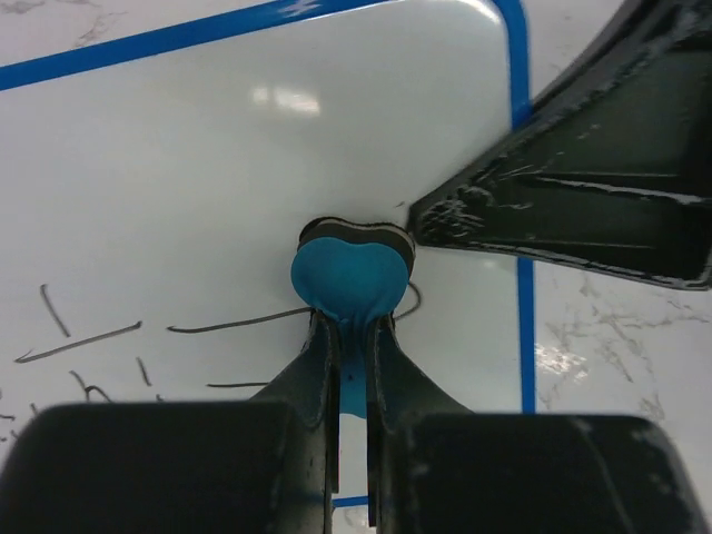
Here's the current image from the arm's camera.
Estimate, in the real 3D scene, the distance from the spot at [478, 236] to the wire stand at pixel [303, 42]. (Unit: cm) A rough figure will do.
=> not found
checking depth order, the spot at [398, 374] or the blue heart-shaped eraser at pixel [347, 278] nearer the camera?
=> the spot at [398, 374]
